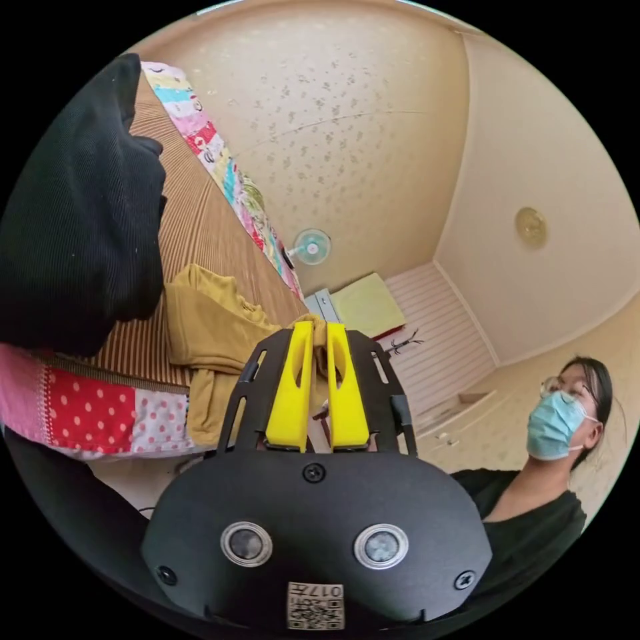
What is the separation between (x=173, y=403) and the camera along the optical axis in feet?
0.789

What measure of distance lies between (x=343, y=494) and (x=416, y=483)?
0.075 ft

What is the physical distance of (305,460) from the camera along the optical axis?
0.049 metres

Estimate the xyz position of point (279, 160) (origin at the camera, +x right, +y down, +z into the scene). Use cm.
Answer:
(-41.6, -158.3, 133.7)

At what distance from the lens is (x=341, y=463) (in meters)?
0.048

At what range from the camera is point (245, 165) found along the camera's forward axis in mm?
1270

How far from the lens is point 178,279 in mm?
332

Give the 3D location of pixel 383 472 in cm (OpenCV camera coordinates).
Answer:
(1.8, 4.4, 4.5)

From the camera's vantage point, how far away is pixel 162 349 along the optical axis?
25.0 centimetres

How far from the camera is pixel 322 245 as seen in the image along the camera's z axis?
6.765 feet

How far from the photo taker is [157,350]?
0.240 m

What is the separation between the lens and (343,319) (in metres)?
3.161

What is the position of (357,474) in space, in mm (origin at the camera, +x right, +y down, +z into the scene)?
(10, 44, 45)
